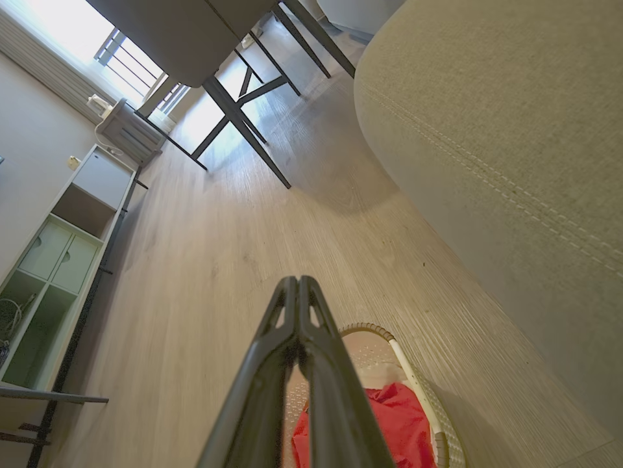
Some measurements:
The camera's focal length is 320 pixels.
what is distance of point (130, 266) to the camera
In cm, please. 186.4 centimetres
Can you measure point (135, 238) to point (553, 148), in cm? 234.4 centimetres
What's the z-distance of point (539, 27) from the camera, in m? 0.225 metres
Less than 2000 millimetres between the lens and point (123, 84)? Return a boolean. False
